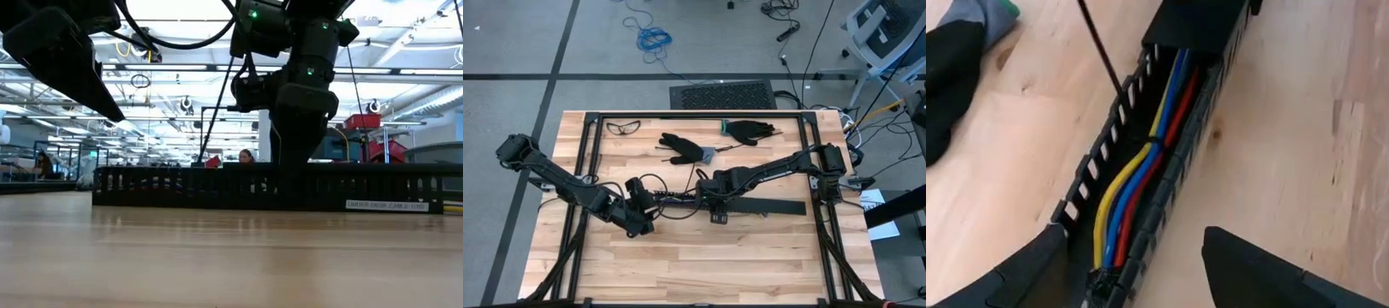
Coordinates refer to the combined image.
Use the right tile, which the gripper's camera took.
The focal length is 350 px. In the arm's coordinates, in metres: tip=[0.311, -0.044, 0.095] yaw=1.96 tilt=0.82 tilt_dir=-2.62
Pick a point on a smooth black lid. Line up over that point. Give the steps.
Smooth black lid: at (1191, 19)
Spot straight below the gripper: (1152, 297)
Gap right in the picture ≈ 0.035 m
Gap up in the picture ≈ 0.149 m
Picture right, in the arm's axes = (cos(yaw), sin(yaw)) = (cos(1.96), sin(1.96)) = (-0.379, 0.925)
Picture up, in the arm's axes = (-sin(yaw), cos(yaw)) = (-0.925, -0.379)
Move = gap right · picture right + gap up · picture up = 0.035 · (-0.379, 0.925) + 0.149 · (-0.925, -0.379) = (-0.151, -0.024) m
New position = tip + move = (0.311, -0.044) + (-0.151, -0.024) = (0.160, -0.068) m
Distance to move = √((-0.151)² + (-0.024)²) = 0.153 m
Already lined up (within 0.02 m)? 0.153 ≥ 0.02, so no
